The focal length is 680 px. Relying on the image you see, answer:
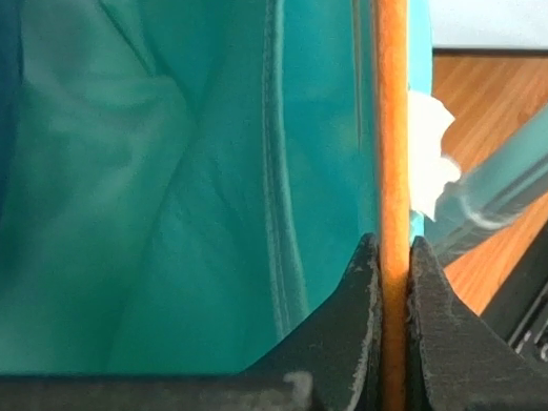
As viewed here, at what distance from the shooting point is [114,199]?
1.423 ft

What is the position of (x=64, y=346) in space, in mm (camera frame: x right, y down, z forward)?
(-113, 78, 411)

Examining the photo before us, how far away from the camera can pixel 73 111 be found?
44.2 centimetres

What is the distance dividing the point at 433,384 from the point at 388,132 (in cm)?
5.3

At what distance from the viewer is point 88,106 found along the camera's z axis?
0.447 metres

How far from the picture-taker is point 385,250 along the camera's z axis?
12.2 cm

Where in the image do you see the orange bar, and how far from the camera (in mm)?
(391,20), 112 mm

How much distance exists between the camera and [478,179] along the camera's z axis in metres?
0.230

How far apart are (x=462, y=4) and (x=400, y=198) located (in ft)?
1.446

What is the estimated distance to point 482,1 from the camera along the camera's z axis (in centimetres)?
50.7

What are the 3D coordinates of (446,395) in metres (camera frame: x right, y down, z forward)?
(0.018, 0.020, 0.070)

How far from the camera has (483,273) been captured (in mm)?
529

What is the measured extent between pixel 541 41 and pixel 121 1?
0.294 m

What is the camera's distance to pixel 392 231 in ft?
0.393
